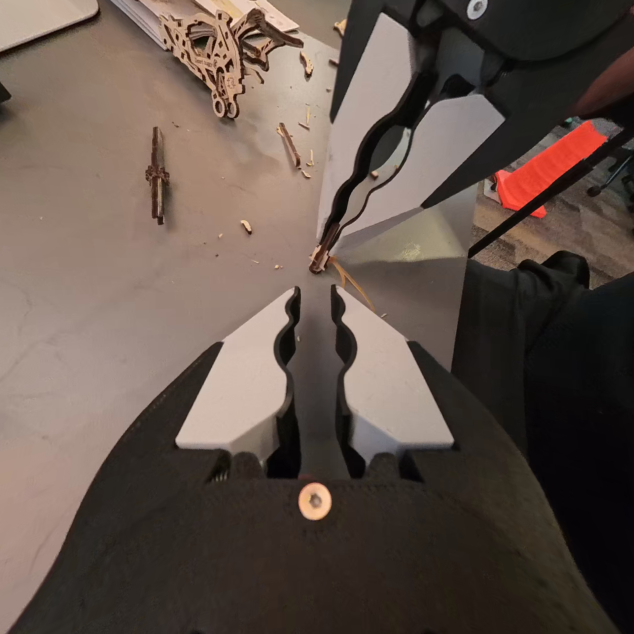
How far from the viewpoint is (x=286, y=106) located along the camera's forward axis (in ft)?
0.847

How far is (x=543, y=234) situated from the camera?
1565 millimetres

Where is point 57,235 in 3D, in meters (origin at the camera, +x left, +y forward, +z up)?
(0.151, 0.155, 0.047)

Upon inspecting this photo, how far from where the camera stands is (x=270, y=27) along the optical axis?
7.82 inches

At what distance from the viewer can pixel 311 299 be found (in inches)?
7.23

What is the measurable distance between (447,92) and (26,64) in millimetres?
296

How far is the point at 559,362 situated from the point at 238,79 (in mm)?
326

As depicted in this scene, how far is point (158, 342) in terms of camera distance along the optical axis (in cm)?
14.8

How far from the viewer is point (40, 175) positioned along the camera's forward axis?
0.544ft

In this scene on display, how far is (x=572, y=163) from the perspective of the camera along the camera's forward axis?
1.336m

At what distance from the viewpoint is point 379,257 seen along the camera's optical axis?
215mm

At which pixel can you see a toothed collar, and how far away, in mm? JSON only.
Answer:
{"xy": [157, 176], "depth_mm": 175}

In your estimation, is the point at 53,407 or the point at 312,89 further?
the point at 312,89

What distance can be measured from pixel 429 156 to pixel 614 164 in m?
3.334

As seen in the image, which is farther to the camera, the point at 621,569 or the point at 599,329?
the point at 599,329

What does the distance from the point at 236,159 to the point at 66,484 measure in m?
0.227

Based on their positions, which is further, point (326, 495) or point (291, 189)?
point (291, 189)

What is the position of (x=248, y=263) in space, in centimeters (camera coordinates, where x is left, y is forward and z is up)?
(4.7, 18.2, 3.6)
